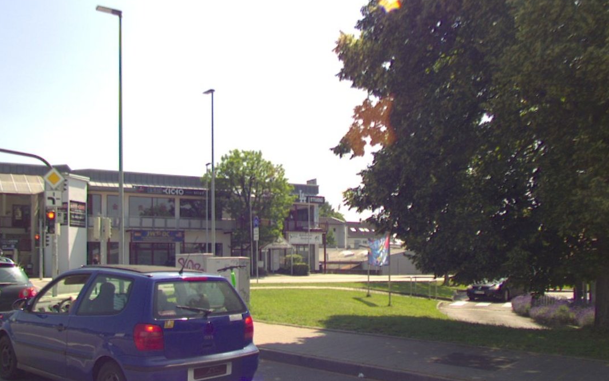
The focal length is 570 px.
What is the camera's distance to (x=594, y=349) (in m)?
8.34

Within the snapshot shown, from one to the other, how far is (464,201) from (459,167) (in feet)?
4.72

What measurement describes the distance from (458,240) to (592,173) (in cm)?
337

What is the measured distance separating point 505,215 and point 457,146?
1.51m

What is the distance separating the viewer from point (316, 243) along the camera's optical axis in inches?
2278

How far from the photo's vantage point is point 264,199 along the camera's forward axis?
164 ft

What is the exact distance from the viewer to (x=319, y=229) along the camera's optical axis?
191 feet

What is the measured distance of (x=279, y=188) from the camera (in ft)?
164

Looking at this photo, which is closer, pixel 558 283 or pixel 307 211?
pixel 558 283

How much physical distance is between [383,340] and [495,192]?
354 cm

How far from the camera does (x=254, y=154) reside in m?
52.0

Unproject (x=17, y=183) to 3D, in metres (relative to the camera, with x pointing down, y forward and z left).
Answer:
(-0.65, 46.39, 24.43)

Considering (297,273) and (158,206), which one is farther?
(158,206)

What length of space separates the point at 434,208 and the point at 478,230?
1.05 metres

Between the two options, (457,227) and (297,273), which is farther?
(297,273)

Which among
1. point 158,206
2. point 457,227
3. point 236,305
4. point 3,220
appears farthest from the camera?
point 158,206

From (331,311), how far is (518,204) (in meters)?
4.67

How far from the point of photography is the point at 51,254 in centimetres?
4197

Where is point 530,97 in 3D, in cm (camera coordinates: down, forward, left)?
(-131, 902, -329)

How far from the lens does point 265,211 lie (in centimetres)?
5085

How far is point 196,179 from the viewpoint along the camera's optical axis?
5266 cm

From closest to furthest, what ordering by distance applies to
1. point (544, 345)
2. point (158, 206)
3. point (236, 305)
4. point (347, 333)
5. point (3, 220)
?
point (236, 305)
point (544, 345)
point (347, 333)
point (3, 220)
point (158, 206)

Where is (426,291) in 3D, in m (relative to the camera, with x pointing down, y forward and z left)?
(5.17, 30.51, -6.33)
